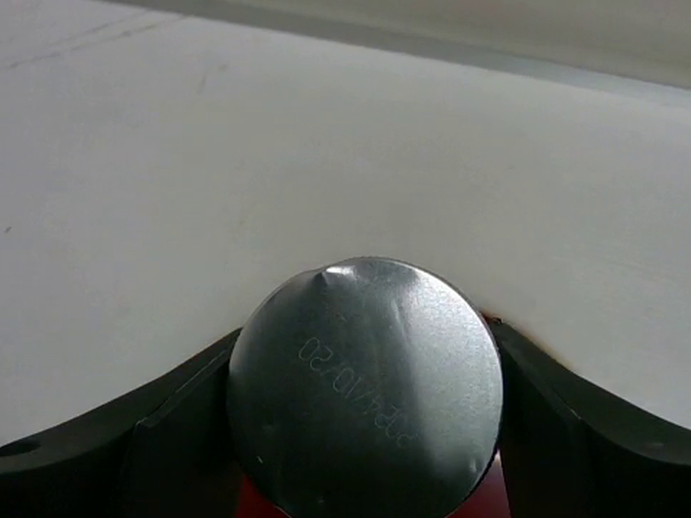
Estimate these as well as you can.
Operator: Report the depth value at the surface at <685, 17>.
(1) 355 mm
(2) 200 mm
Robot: 1
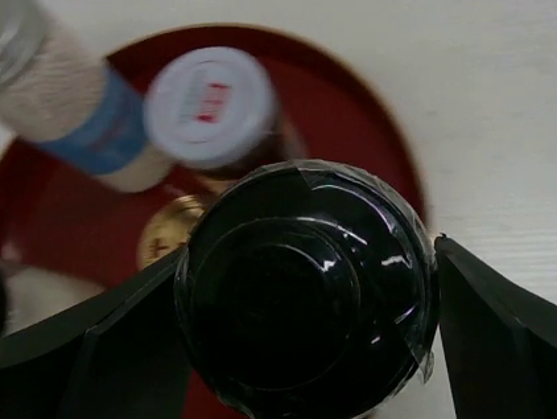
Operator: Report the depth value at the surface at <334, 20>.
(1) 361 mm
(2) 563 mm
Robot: 1
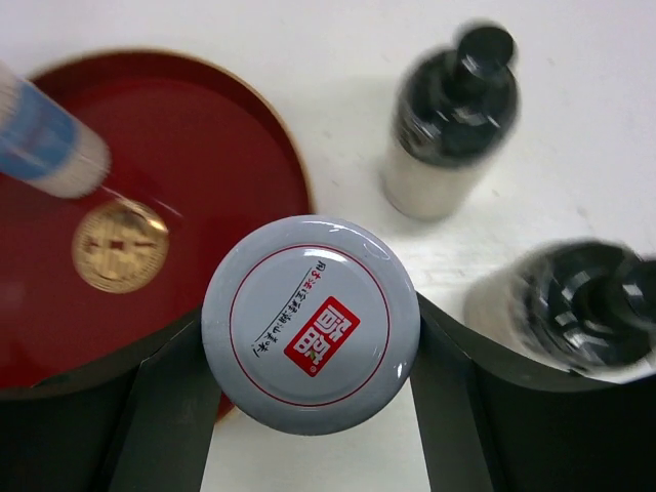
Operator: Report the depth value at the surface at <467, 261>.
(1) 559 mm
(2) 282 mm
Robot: 2
